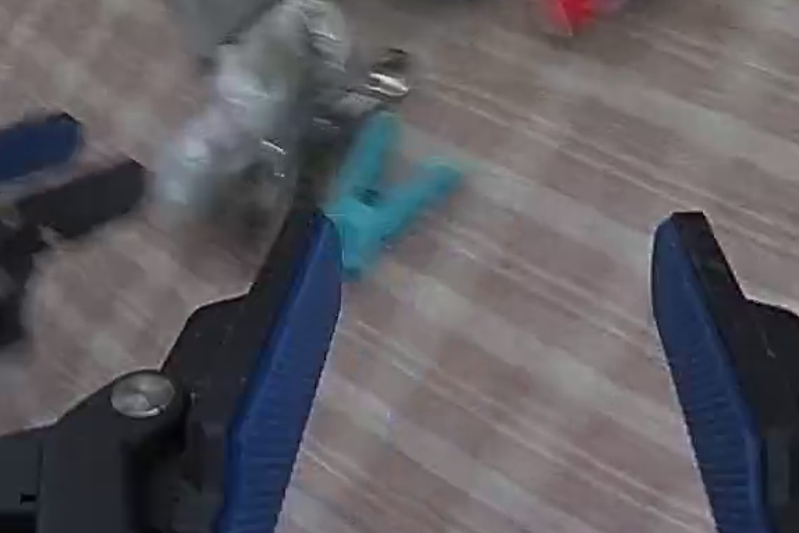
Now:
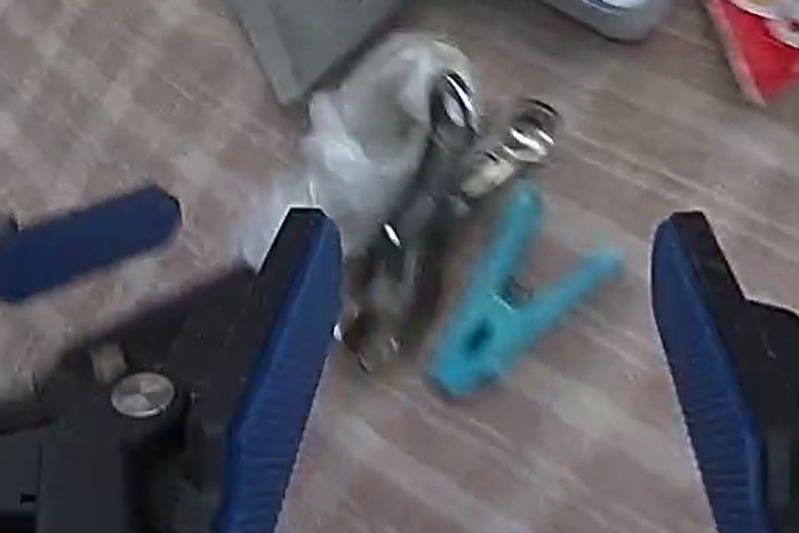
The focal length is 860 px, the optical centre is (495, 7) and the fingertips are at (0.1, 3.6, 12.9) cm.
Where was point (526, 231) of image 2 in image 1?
[385, 152]
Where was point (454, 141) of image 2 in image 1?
[323, 75]
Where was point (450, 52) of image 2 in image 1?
[318, 2]
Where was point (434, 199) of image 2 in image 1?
[306, 120]
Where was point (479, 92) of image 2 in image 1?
[348, 40]
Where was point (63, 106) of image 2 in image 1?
[29, 83]
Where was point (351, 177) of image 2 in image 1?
[244, 105]
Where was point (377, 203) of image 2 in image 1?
[264, 125]
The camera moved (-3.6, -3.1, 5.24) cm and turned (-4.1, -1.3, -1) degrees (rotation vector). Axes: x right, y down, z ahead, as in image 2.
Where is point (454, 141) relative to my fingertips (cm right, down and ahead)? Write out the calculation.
Same point in image 1: (323, 75)
Lens distortion: small
With the camera's turn undone = (323, 75) rotated by (4.1, 1.3, 1) degrees = (343, 10)
Shift in y = 10 - 141 = -131 px
Pixels from centre = 10 - 7 = 3 px
Depth = (focal length · move down - pixels from centre · move ahead) / shift = (860 · (-3.1) - 3 · 5.24) / (-131) = (-2666 - 15.72) / (-131) = -2681.72 / (-131) = 20.5 cm
Right of the camera = (x - centre x) · depth / focal length = (454 - 495) · 20.5 / 860 = -1.0 cm
Down from the camera = (y - centre y) · depth / focal length = (141 - 7) · 20.5 / 860 = 3.2 cm
Offset = (right, down, depth) - fingertips = (-1.0, 3.2, 20.5) - (0.1, 3.6, 12.9) = (-1.1, -0.4, 7.6) cm
Would closing now pinch that exact spot? no
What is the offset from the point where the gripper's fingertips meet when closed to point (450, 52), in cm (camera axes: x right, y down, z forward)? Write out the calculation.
Same point in image 1: (318, 2)
Lens distortion: small
With the camera's turn undone = (318, 2) rotated by (4.1, 1.3, 1) degrees = (338, -62)
Shift in y = -62 - 52 = -114 px
Pixels from centre = -62 - 7 = -69 px
Depth = (focal length · move down - pixels from centre · move ahead) / shift = (860 · (-3.1) - (-69) · 5.24) / (-114) = (-2666 - (-361.56)) / (-114) = -2304.44 / (-114) = 20.2 cm
Right of the camera = (x - centre x) · depth / focal length = (450 - 495) · 20.2 / 860 = -1.1 cm
Down from the camera = (y - centre y) · depth / focal length = (52 - 7) · 20.2 / 860 = 1.1 cm
Offset = (right, down, depth) - fingertips = (-1.1, 1.1, 20.2) - (0.1, 3.6, 12.9) = (-1.2, -2.5, 7.3) cm
Would closing now pinch that exact spot? no
